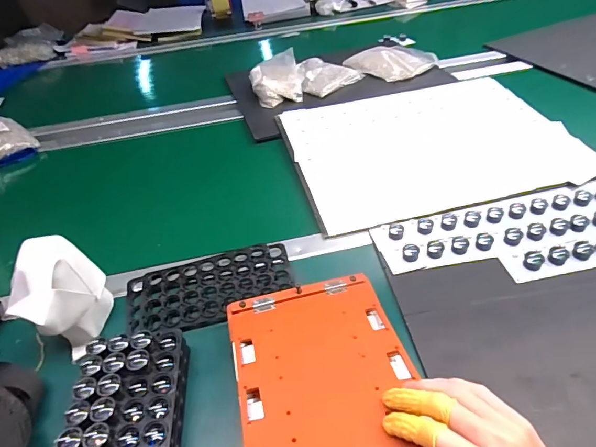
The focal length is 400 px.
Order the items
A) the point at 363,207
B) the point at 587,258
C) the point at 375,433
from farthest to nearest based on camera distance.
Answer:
the point at 363,207 → the point at 587,258 → the point at 375,433

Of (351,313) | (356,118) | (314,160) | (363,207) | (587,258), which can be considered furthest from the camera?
(356,118)

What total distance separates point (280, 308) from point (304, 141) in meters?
0.390

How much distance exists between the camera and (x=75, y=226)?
0.929 metres

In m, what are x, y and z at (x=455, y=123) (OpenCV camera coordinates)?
(0.297, -0.187, 0.753)

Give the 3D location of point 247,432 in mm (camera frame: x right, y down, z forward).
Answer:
(-42, 174, 333)

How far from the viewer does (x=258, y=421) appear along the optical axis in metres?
0.340

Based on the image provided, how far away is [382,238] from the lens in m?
0.563

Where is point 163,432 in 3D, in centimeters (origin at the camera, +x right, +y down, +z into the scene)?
(-12.3, 19.1, 36.6)

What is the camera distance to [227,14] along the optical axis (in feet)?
4.455

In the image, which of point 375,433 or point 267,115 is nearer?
point 375,433

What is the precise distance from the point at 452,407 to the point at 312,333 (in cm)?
15.7

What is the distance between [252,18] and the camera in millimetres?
1294

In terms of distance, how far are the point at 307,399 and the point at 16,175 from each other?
811 millimetres

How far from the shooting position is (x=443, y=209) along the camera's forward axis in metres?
0.600

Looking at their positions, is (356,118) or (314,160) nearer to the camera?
(314,160)

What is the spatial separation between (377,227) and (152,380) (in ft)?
1.137

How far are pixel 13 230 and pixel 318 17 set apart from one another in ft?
3.585

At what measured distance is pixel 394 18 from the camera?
4.488 ft

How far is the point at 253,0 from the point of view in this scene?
1.437 meters

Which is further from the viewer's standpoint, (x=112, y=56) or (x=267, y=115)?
(x=112, y=56)

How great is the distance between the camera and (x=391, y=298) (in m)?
0.486

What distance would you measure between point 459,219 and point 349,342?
273mm
